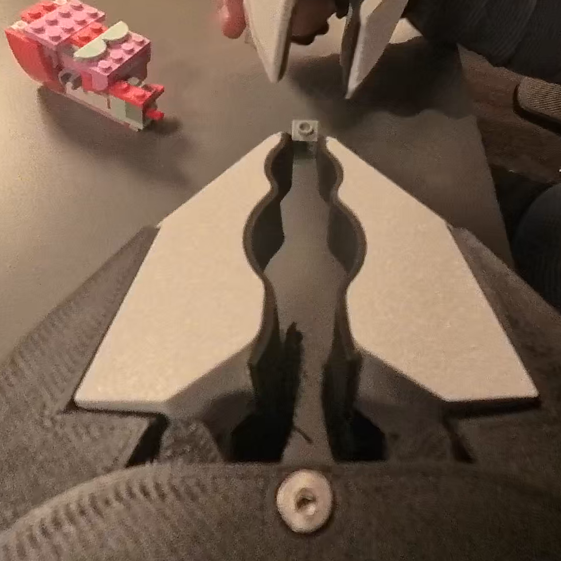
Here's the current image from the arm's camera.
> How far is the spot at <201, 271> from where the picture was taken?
3.4 in
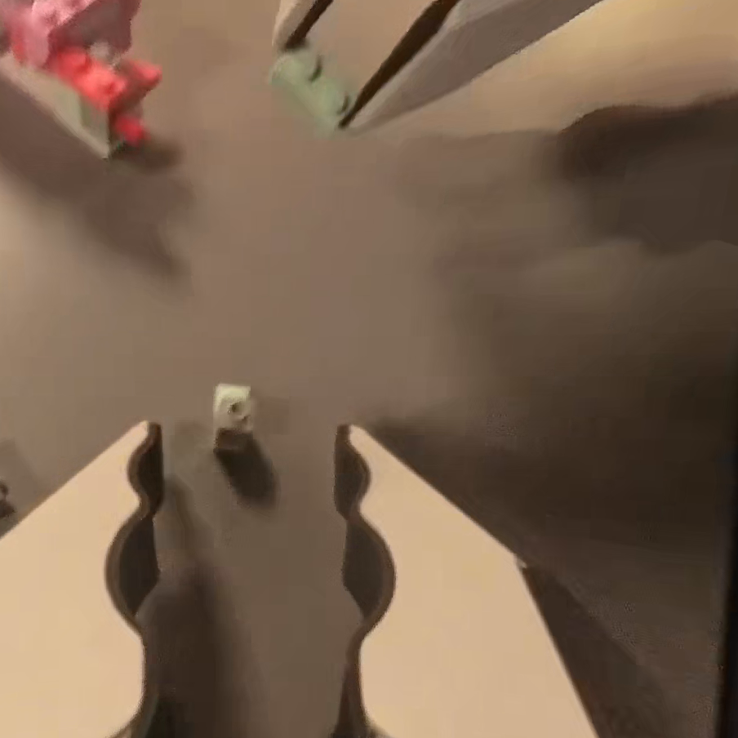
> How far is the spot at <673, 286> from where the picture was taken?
9.3 in
